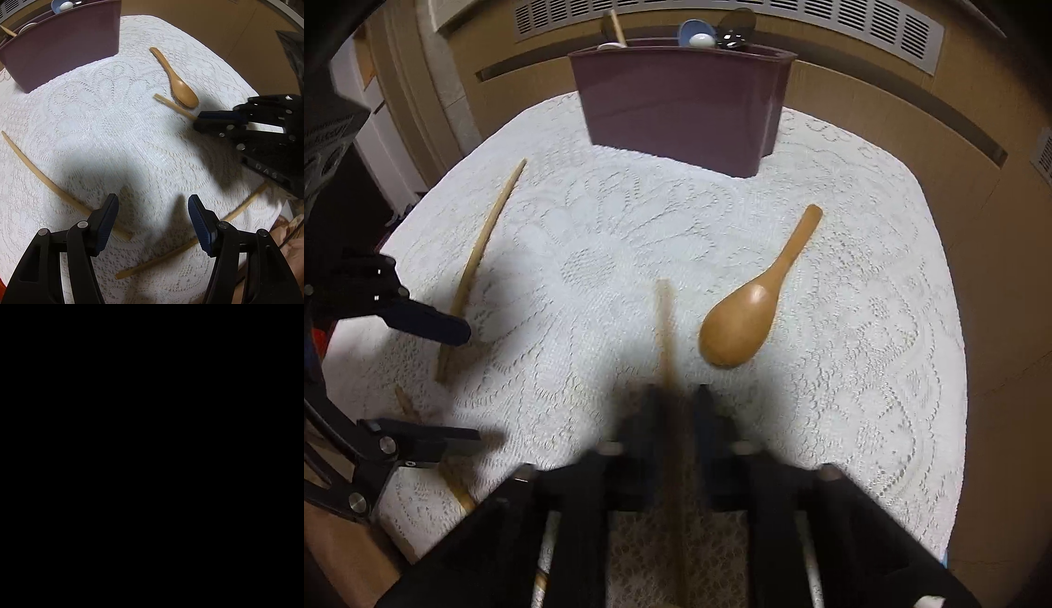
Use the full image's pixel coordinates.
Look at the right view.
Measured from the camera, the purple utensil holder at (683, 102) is 7 inches away.
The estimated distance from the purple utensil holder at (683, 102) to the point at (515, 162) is 8 inches.
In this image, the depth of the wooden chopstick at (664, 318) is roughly 6 inches.
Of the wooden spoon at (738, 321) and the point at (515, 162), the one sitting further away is the point at (515, 162).
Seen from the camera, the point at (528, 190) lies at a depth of 8 inches.
